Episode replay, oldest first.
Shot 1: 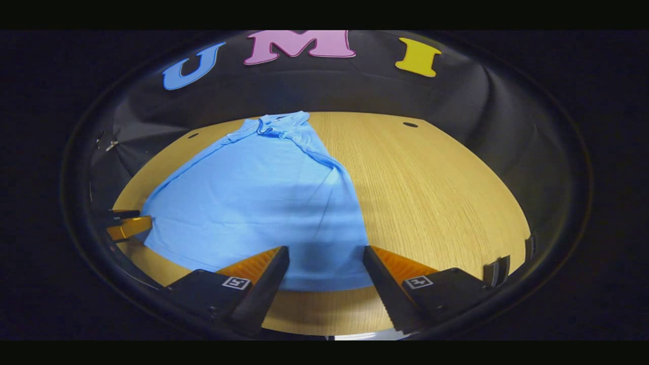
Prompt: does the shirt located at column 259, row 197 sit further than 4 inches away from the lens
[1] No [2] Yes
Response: 2

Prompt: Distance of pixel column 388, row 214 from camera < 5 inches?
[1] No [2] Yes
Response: 1

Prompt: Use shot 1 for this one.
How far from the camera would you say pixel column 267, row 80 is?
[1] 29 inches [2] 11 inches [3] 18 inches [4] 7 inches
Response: 3

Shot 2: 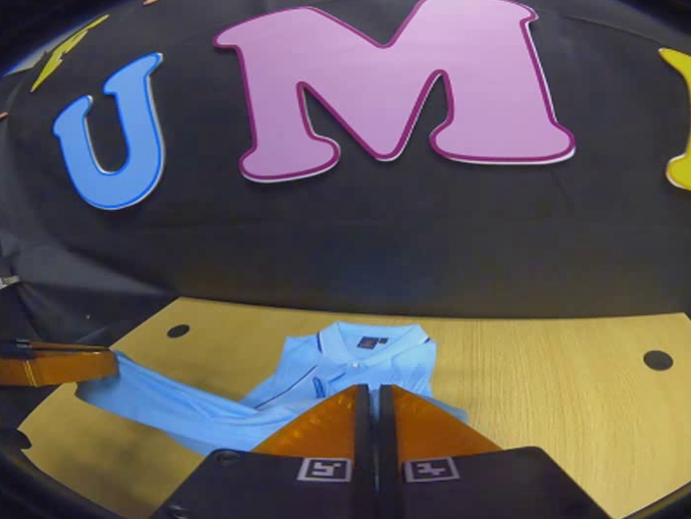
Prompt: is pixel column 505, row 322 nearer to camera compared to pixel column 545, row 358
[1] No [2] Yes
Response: 1

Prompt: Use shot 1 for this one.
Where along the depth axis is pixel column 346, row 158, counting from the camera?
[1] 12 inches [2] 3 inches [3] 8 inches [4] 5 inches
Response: 1

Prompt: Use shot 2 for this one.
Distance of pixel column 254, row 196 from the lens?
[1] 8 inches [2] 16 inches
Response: 2

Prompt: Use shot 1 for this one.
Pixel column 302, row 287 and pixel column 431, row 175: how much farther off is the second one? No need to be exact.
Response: 5 inches

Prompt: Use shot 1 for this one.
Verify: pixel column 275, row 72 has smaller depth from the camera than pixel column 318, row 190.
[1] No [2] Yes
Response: 1

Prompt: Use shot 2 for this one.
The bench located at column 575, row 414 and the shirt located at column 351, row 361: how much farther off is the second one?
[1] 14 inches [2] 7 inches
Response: 2

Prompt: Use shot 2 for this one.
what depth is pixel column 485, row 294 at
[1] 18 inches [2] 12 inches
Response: 1

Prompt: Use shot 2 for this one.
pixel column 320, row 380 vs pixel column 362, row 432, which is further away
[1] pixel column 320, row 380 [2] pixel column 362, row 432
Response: 1

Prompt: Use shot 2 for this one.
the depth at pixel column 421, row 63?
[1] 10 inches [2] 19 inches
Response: 1

